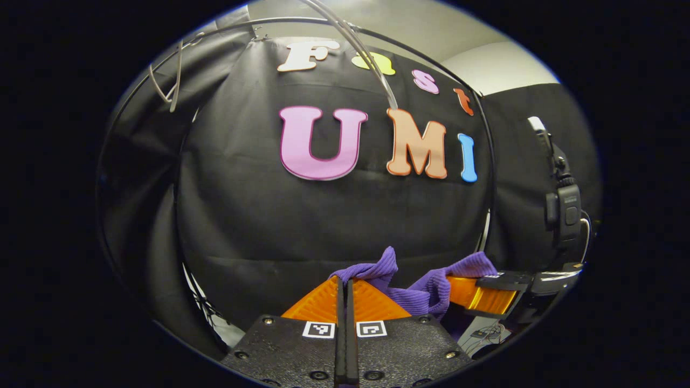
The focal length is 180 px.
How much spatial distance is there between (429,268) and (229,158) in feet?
2.82

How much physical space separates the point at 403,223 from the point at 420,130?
428mm

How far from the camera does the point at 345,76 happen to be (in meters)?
0.54

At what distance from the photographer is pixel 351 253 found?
0.53 metres

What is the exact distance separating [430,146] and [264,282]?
82.1cm

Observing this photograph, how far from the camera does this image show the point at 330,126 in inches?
20.86

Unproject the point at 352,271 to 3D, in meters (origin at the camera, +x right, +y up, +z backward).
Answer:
(0.007, -0.072, -0.132)

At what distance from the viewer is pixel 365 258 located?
1.756 feet

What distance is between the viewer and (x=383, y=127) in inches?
22.43

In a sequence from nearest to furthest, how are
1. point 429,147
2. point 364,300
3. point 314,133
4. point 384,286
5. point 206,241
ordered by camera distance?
point 364,300 → point 384,286 → point 206,241 → point 314,133 → point 429,147

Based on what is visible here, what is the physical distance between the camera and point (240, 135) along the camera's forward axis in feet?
1.42

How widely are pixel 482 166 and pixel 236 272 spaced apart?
1.24m

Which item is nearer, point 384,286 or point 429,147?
point 384,286

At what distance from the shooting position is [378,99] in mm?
565

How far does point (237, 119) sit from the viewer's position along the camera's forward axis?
0.43m

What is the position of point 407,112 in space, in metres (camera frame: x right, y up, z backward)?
(0.253, 0.382, -0.583)

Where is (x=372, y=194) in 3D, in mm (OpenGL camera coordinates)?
(90, 7, -561)

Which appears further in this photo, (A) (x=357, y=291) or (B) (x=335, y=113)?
(B) (x=335, y=113)

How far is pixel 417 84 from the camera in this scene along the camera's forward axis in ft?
2.14

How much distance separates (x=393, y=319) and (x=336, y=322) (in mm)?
31

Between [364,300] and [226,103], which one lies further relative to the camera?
[226,103]

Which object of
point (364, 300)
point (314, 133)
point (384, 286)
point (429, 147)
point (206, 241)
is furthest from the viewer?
point (429, 147)

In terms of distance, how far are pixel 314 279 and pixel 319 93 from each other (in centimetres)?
72.4
